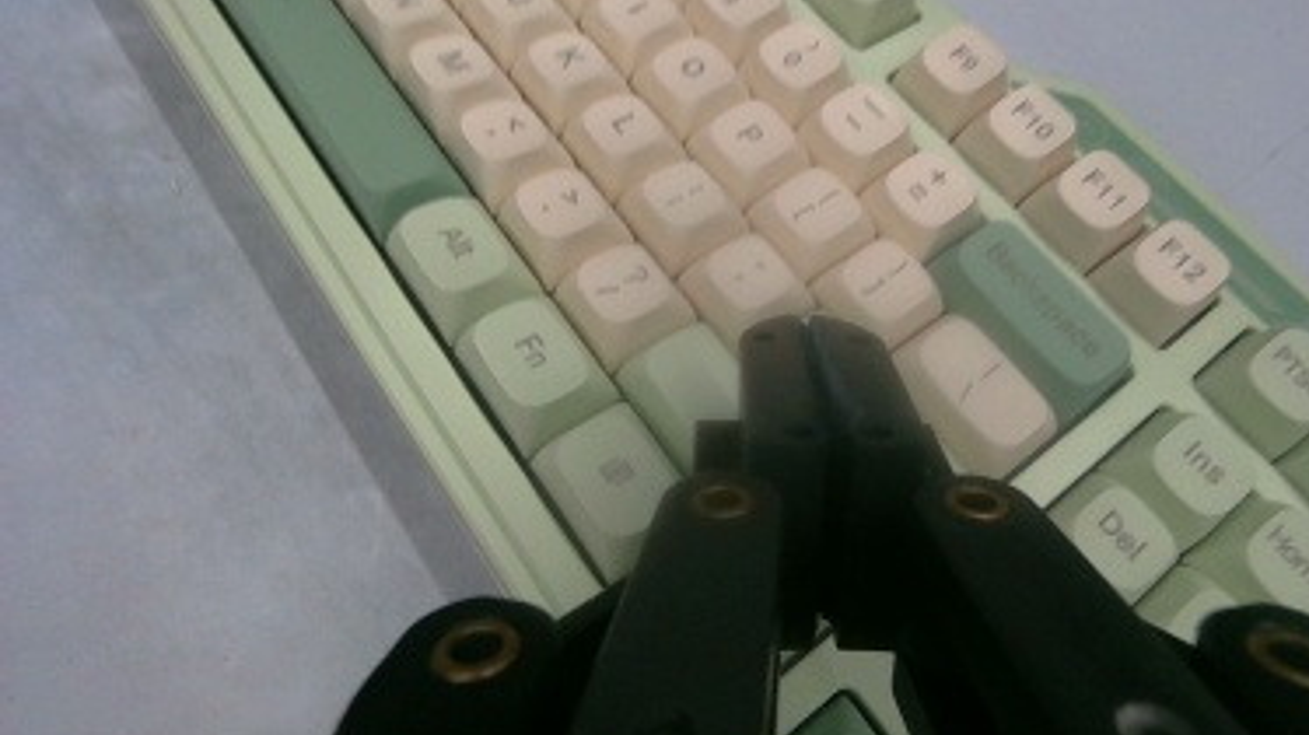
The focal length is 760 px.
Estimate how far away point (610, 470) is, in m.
0.110
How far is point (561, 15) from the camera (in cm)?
14.9
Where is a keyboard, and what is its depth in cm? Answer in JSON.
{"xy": [603, 148], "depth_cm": 13.6}
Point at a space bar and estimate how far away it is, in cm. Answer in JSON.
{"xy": [379, 152], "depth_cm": 12.9}
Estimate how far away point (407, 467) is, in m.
0.134
